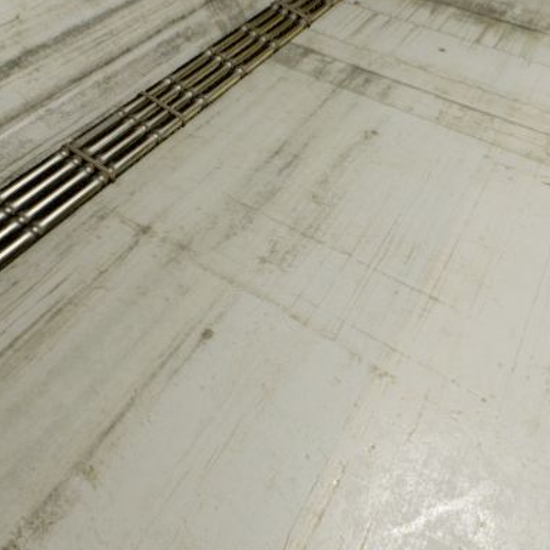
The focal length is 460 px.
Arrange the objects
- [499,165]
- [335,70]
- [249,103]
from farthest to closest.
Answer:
[335,70] > [249,103] > [499,165]

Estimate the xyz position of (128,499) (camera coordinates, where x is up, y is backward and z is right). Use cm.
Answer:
(-71, -155, -47)

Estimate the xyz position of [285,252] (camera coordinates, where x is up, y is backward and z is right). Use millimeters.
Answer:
(111, -2113, 52)

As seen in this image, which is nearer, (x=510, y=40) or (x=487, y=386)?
(x=487, y=386)

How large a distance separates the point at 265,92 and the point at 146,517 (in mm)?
2340

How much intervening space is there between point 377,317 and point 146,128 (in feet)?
5.28

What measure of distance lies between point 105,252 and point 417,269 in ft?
4.65

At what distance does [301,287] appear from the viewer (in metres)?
2.01

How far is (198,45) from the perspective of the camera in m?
2.95

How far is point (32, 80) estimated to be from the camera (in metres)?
2.28

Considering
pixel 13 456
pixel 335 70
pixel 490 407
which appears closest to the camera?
pixel 13 456

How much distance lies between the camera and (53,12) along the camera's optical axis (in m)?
2.33

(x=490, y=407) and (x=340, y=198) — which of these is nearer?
(x=490, y=407)

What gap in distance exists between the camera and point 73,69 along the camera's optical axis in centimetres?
242

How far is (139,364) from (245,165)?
3.88 ft

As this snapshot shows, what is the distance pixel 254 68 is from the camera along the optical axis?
297 centimetres

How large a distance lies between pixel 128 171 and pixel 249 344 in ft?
3.90

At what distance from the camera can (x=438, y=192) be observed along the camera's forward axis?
2.35 metres

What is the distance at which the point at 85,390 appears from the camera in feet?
5.72

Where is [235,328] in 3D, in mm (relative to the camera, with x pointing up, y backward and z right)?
(-210, -1893, -157)

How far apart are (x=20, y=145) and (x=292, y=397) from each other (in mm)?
1805

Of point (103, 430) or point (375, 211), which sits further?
point (375, 211)

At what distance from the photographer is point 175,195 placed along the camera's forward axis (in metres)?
2.30
